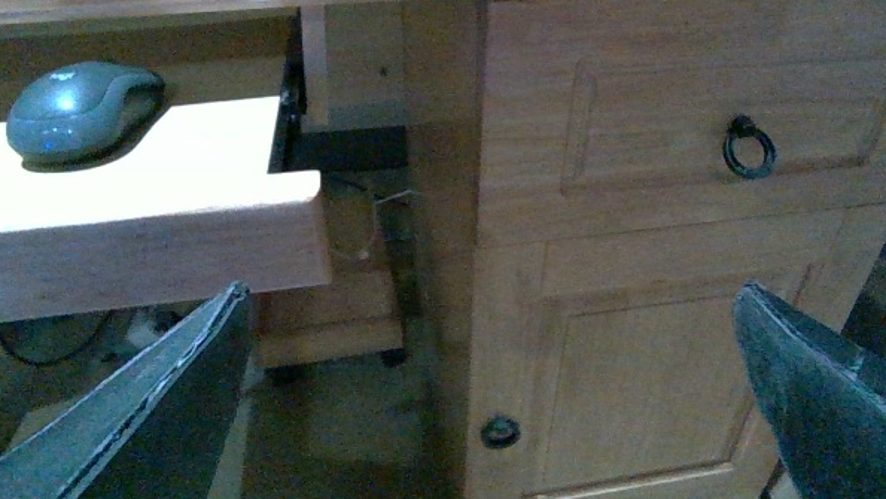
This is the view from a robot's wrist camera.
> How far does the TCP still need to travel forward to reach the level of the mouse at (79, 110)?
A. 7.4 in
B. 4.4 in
A
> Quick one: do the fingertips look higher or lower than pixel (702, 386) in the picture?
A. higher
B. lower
A
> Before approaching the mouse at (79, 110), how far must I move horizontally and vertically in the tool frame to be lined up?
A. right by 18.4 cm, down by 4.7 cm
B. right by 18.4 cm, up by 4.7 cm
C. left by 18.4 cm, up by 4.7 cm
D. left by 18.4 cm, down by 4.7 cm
D
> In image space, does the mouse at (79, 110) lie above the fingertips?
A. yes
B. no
A
